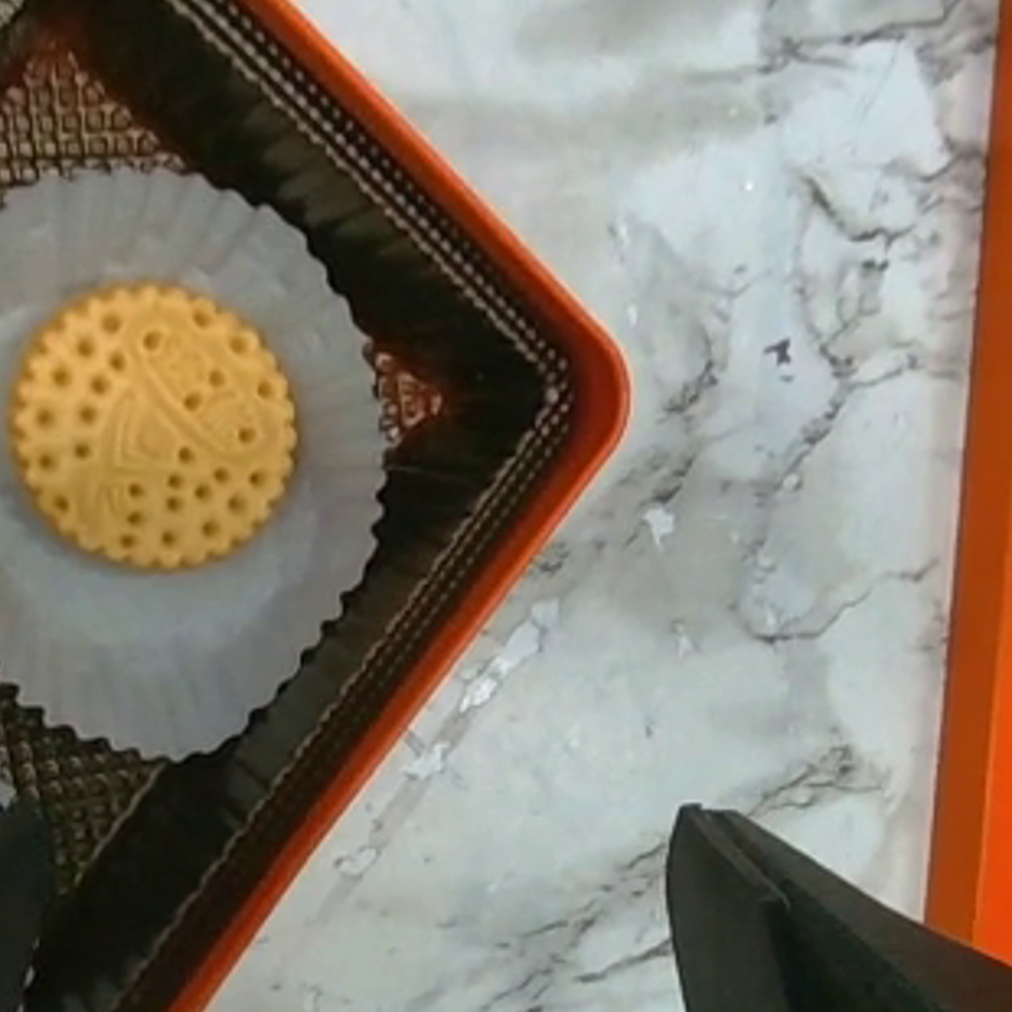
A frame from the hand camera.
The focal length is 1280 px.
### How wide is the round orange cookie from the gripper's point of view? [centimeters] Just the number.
5

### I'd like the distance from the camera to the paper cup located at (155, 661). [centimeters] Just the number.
23

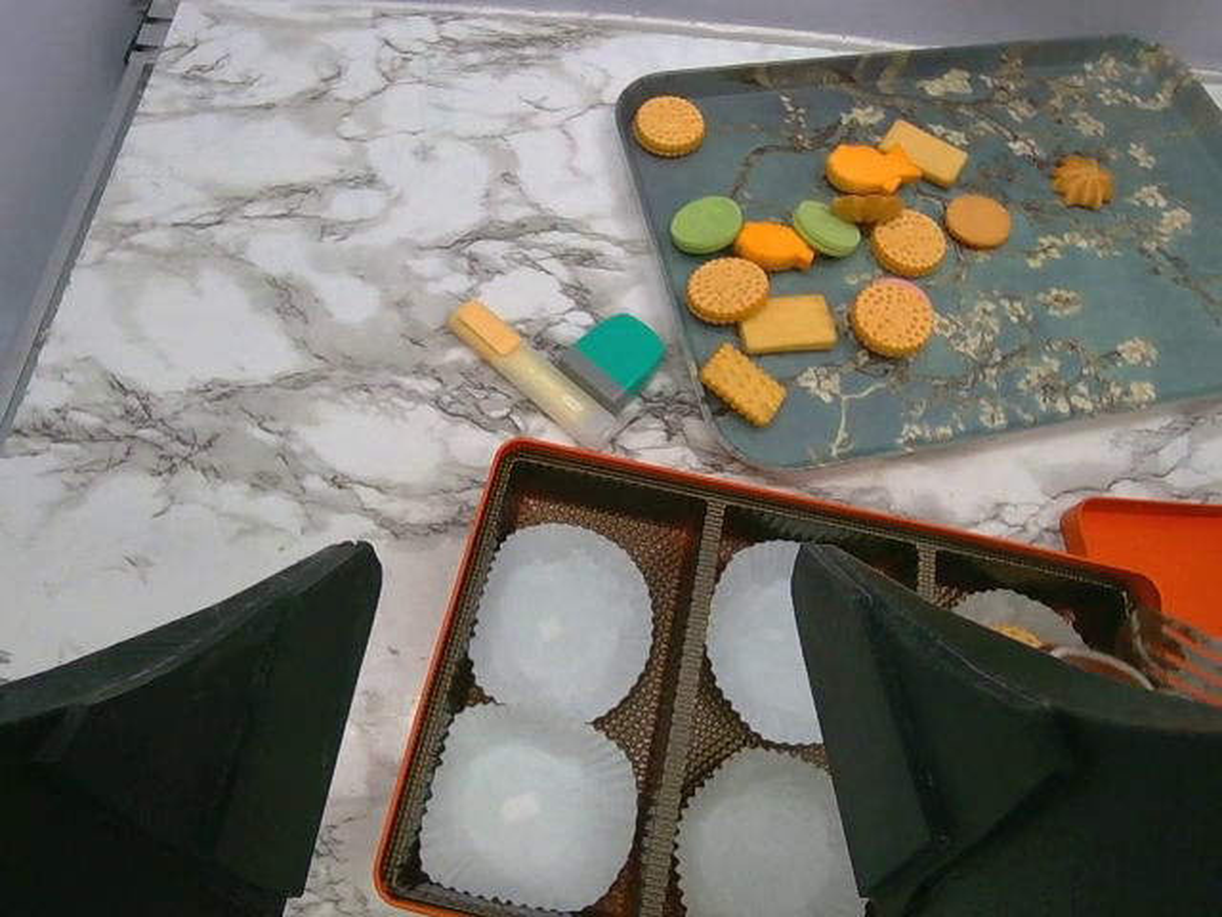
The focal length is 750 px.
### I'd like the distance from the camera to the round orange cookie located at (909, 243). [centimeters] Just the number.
47

